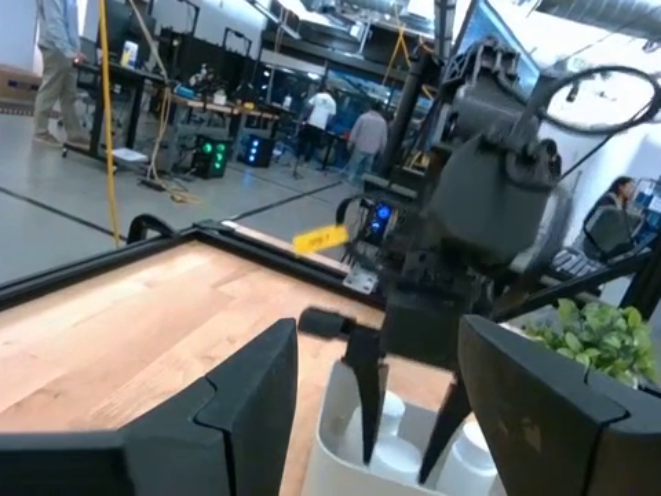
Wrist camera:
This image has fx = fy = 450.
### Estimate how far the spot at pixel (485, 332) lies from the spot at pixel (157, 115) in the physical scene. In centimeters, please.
It comes to 497.0 centimeters.

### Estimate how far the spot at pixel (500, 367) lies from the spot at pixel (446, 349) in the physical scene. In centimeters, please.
It comes to 19.6 centimeters.

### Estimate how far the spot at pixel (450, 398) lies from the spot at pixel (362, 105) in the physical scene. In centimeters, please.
It comes to 525.7 centimeters.

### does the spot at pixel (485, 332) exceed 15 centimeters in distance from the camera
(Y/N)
N

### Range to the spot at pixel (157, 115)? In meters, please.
The depth is 4.526 meters.

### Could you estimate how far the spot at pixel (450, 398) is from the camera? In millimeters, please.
About 301 millimeters from the camera.

